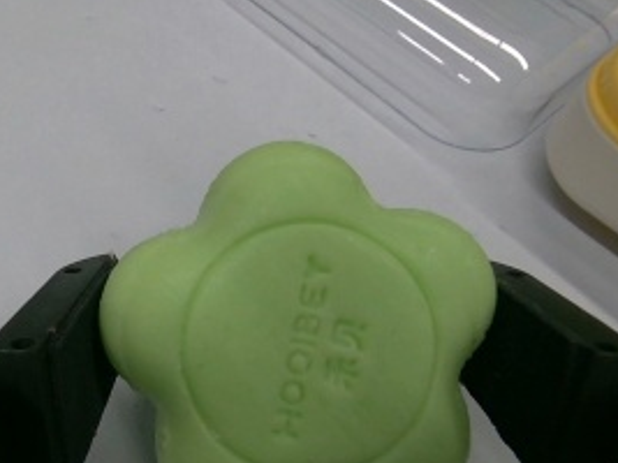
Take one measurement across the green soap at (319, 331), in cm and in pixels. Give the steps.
Actual size ≈ 5.6 cm
Endpoints: (113, 360), (491, 308)
Size in the image = √((491 - 113)² + (360 - 308)²) = 382 px
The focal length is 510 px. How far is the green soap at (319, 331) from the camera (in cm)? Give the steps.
Distance = focal length · actual size / size in the image = 510 · 5.6 / 382 = 7.5 cm
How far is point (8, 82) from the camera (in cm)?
15.9
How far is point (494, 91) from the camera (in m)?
0.163
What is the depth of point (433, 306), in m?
0.070
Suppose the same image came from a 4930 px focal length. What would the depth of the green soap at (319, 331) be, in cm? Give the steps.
Distance = focal length · actual size / size in the image = 4930 · 5.6 / 382 = 72.3 cm
